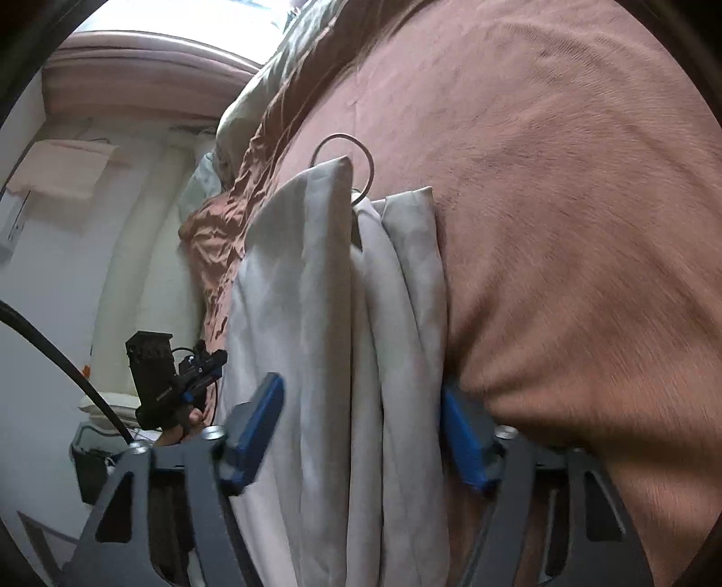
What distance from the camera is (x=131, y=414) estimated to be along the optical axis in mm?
968

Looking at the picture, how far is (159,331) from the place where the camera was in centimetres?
110.8

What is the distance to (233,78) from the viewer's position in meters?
1.00

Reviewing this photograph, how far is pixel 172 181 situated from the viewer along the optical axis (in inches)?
51.36

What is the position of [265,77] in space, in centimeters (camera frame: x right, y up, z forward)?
(-31.2, 74.4, 67.3)

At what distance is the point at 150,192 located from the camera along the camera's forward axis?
1232 mm

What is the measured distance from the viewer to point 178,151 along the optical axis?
136.2 cm

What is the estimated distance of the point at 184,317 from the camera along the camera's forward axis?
1174 millimetres

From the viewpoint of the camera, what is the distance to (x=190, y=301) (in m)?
1.20

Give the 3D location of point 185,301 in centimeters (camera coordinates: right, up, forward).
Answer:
(-84.8, 1.8, 119.3)

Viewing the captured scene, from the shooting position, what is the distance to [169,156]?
1.33m
